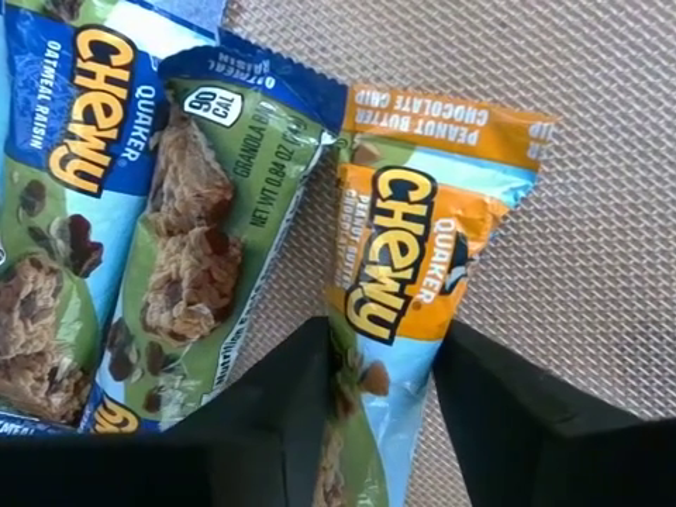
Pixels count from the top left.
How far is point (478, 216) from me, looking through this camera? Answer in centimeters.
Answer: 7.7
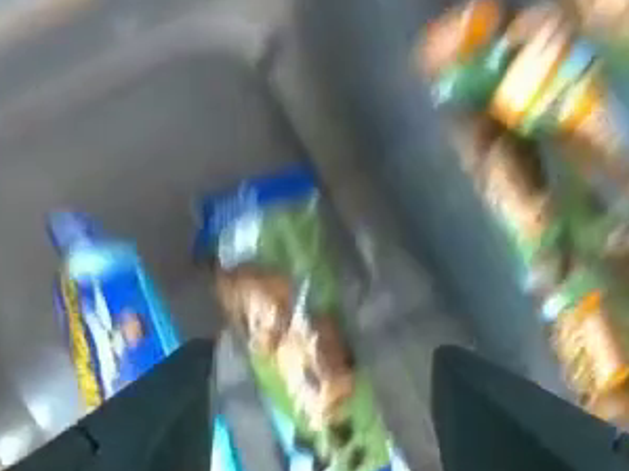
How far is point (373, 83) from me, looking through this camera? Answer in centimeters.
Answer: 20.0
